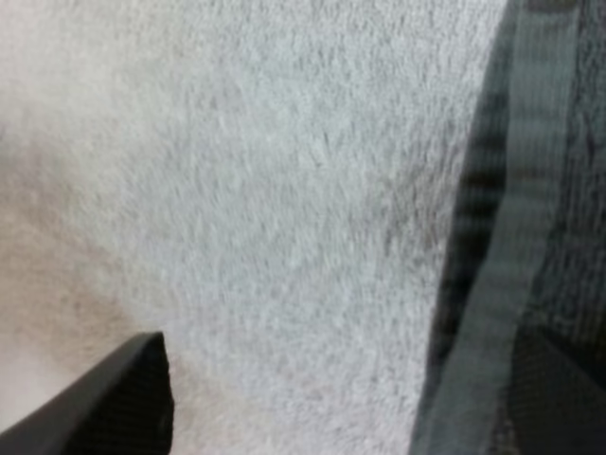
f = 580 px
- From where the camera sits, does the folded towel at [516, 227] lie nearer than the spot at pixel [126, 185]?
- Yes
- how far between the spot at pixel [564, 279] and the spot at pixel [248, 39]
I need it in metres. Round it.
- 0.14 metres
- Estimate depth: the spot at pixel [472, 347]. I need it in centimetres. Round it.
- 16 centimetres
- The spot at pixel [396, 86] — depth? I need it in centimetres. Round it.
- 18 centimetres
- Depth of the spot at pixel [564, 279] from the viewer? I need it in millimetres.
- 141 millimetres
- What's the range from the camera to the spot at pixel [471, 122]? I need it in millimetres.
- 164 millimetres
